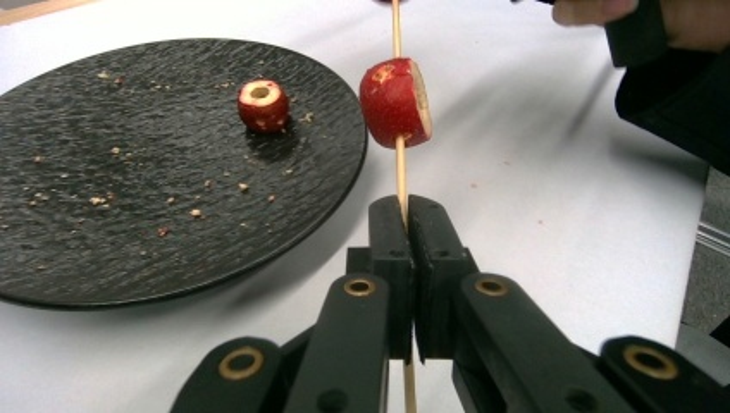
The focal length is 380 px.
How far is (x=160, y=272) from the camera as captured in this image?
14.7 centimetres

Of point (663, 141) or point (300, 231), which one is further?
point (663, 141)

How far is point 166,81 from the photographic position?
24.8 centimetres

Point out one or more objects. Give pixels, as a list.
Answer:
- thin wooden skewer [400, 172]

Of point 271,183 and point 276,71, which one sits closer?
point 271,183

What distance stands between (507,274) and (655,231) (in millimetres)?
93

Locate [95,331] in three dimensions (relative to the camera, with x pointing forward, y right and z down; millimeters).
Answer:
(150, -109, 50)

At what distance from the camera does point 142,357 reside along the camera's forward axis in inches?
5.68

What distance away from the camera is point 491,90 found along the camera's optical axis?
28.5 centimetres

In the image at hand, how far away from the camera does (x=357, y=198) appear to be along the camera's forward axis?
20.5 cm

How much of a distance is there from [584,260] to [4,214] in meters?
0.270

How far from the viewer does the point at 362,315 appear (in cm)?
6.4

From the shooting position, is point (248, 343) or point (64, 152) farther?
point (64, 152)

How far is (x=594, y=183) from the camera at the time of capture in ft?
0.727

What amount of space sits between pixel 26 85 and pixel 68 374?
17.9 cm

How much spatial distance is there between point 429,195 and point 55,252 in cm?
17.5

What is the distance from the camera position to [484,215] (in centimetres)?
20.1

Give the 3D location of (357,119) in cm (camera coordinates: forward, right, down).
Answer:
(21.4, -0.5, -5.0)
